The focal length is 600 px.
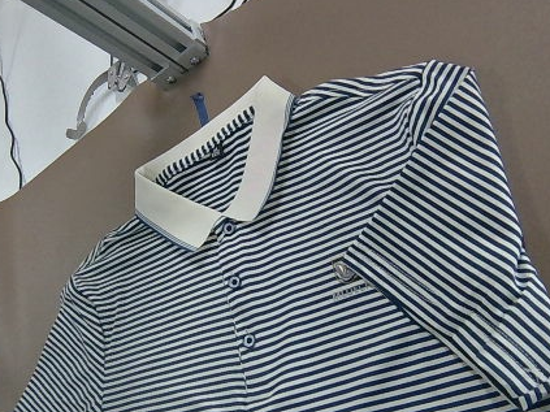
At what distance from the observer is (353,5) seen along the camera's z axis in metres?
0.516

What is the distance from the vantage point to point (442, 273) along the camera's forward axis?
0.397 meters

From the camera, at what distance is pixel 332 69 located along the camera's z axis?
1.675 feet

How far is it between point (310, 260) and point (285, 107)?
5.27 inches

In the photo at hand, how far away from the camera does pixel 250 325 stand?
47.6cm

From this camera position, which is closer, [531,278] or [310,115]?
[531,278]

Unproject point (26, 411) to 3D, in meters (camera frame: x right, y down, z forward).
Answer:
(-0.259, 0.214, 0.608)

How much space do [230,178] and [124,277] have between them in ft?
0.491

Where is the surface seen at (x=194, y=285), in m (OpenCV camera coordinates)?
(-0.071, 0.070, 0.525)

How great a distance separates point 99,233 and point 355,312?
12.44 inches

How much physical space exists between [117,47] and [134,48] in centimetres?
1.6

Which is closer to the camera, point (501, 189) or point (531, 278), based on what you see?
point (531, 278)

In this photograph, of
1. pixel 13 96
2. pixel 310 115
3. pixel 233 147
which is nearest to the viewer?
pixel 310 115

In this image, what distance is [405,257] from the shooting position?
0.420m

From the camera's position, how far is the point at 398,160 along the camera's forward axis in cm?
44.9

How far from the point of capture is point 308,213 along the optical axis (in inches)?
18.89

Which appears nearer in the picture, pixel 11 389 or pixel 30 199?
pixel 11 389

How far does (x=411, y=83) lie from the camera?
17.63 inches

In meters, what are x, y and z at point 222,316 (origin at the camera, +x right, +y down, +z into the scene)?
(-0.043, 0.092, 0.497)

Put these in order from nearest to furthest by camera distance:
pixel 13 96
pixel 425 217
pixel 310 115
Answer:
pixel 425 217 < pixel 310 115 < pixel 13 96

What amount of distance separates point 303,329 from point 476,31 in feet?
0.820

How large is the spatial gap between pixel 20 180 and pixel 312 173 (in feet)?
2.128

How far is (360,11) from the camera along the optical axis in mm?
510
